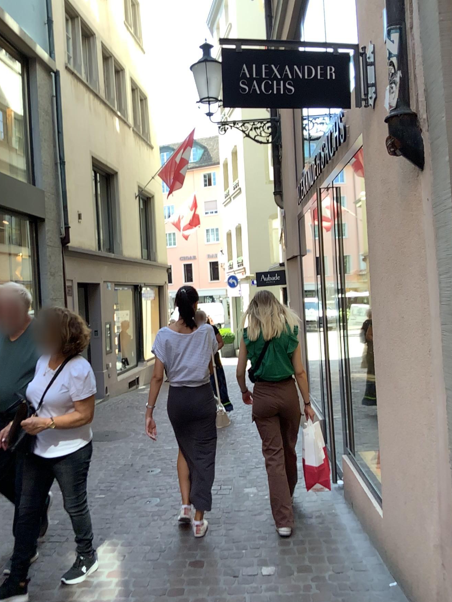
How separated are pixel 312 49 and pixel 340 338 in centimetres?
241

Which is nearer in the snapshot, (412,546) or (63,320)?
(412,546)

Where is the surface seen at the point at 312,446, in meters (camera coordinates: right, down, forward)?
(0.59, 1.00, 3.77)

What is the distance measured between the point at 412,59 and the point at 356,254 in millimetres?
2256

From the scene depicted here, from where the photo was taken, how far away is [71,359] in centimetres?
302

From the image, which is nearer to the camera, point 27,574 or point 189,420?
point 27,574

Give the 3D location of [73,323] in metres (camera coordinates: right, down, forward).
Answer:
(-0.84, 0.12, 3.03)

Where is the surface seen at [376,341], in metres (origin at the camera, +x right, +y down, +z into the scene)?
(0.84, 0.22, 3.05)

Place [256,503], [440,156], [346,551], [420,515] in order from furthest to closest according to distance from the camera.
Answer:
[256,503] → [346,551] → [420,515] → [440,156]

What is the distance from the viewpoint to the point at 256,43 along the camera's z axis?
267 cm

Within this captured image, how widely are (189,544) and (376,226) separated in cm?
229

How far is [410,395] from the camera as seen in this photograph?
252cm

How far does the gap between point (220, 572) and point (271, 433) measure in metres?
0.93

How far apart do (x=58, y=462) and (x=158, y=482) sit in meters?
2.11

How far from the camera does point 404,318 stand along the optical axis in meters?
2.54

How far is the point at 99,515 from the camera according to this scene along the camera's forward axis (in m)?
4.19

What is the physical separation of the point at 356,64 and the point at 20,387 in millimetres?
2696

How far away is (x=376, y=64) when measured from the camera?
88.6 inches

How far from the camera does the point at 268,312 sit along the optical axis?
12.3 ft

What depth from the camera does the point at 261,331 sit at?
3756 millimetres

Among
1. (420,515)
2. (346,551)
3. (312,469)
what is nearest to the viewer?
(420,515)

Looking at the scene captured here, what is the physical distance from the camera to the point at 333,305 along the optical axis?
178 inches
